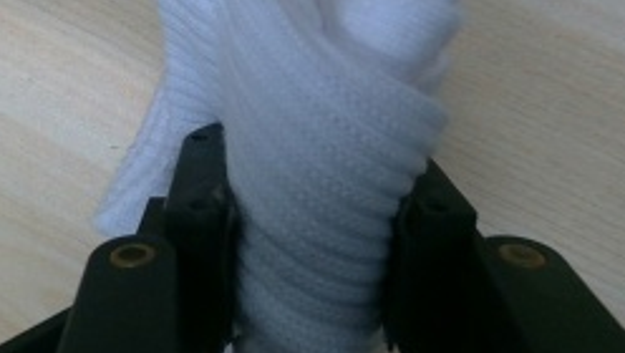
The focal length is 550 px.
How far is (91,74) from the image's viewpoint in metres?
0.14

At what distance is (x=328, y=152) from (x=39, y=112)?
10.1cm

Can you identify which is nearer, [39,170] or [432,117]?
[432,117]

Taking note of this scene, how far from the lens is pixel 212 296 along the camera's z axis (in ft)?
0.26

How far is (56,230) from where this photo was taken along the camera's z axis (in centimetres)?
14.9

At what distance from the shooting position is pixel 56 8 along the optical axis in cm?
13.6

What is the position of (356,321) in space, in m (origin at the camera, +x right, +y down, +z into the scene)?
(0.006, 0.022, 0.087)

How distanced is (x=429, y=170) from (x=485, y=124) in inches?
1.88

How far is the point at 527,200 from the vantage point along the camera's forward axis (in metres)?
0.13

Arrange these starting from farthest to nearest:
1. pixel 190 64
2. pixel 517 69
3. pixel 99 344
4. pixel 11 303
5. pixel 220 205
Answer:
pixel 11 303, pixel 517 69, pixel 190 64, pixel 220 205, pixel 99 344

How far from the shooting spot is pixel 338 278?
0.08 metres

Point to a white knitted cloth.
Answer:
[308, 124]

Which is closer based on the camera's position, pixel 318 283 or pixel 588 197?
pixel 318 283

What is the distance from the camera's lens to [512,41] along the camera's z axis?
5.00 inches

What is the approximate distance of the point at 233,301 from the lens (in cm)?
8.6

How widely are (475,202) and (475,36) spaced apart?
0.04 m

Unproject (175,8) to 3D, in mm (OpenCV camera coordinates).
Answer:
(-25, -30, 96)

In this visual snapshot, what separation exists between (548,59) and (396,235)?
7.0cm
